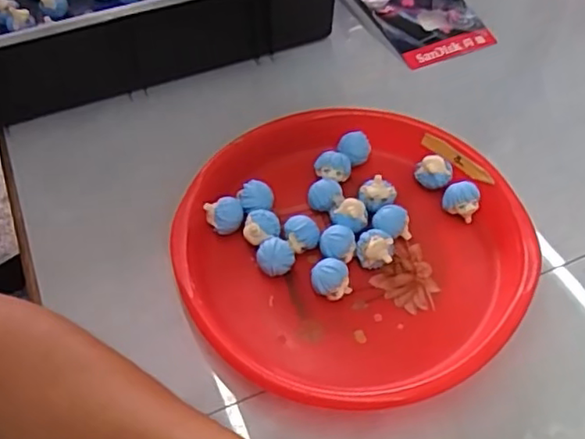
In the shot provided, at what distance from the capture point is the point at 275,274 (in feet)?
1.483

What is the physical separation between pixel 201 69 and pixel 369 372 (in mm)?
338

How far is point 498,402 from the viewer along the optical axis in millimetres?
401

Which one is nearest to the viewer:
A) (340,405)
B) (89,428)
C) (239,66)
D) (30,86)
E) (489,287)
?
(89,428)

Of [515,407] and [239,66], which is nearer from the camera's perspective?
[515,407]

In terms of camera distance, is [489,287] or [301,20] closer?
[489,287]

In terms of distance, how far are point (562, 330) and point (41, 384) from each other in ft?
1.095

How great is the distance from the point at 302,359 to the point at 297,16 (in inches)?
12.77

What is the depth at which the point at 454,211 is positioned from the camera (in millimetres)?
482

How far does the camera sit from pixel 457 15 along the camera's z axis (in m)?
0.632

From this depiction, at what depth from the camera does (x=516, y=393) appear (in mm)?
403

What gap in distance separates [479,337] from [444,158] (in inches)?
6.24

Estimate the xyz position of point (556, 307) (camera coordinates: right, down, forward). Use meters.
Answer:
(0.184, 0.061, 0.432)

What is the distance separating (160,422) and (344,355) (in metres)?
0.140

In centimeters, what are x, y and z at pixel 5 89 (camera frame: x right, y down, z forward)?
(-24.3, -11.0, 52.6)

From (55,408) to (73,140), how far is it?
301 millimetres

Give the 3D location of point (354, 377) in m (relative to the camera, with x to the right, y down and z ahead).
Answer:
(0.041, 0.104, 0.408)

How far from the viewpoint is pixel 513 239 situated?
445 mm

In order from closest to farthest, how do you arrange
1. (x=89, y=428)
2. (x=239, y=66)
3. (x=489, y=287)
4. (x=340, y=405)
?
(x=89, y=428) < (x=340, y=405) < (x=489, y=287) < (x=239, y=66)

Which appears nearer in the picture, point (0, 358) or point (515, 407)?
point (0, 358)

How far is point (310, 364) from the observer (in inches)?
16.53

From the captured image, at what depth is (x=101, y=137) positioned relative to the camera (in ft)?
1.877

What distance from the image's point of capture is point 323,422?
0.404 meters
